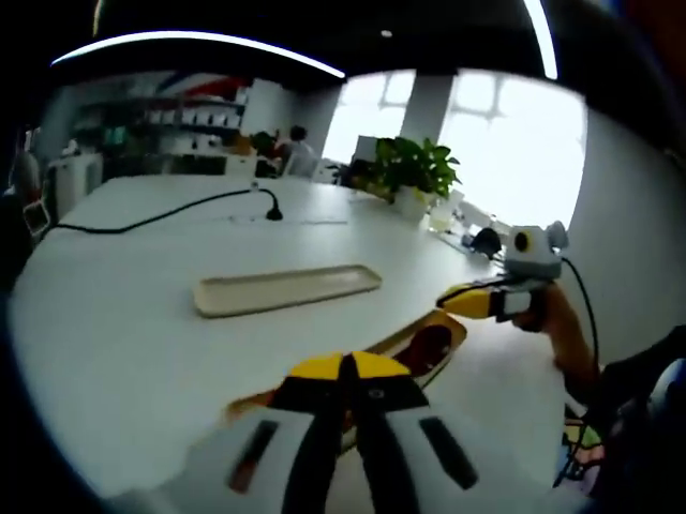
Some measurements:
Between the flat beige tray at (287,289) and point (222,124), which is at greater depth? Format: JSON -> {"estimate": "point (222,124)"}
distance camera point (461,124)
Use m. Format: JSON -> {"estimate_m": 2.07}
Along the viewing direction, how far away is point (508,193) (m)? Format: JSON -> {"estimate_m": 1.82}
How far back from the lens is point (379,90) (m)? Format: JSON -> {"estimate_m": 2.87}
